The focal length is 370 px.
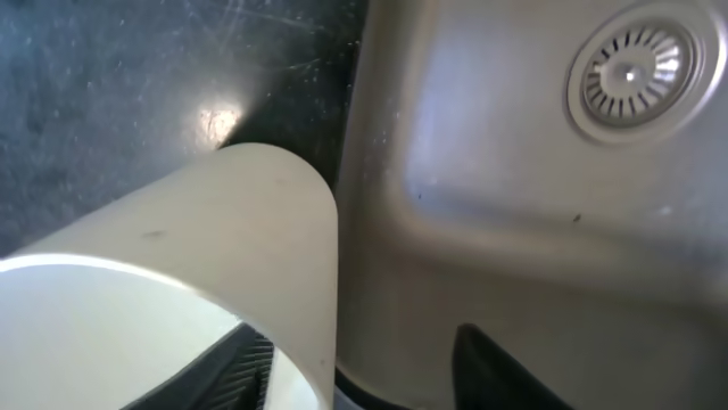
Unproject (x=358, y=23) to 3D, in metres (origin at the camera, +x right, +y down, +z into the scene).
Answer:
(-0.001, -0.061, 0.122)

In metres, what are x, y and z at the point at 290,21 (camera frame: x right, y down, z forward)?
(-0.024, -0.062, 0.122)

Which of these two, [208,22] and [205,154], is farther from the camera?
[205,154]

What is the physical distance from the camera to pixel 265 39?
0.125 m

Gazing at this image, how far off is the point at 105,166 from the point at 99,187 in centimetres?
1.0

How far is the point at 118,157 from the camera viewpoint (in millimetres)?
148

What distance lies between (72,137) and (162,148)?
0.036 meters

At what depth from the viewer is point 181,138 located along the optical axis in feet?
0.471

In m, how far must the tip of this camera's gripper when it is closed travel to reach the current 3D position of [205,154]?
0.093

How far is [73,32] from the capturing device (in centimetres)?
12.8

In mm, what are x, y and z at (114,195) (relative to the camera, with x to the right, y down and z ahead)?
(-104, -6, 155)

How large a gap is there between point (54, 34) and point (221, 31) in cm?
5.9

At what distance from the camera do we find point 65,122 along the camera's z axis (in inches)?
5.62

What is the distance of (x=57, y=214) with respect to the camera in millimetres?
161

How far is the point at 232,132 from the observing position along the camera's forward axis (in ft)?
0.465

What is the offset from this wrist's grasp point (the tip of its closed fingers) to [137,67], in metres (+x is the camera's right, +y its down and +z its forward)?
(-0.081, -0.081, 0.032)

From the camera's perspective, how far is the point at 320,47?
0.127 meters

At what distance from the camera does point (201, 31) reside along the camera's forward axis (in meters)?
0.124

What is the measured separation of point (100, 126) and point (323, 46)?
0.093 metres

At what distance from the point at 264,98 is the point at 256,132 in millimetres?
14
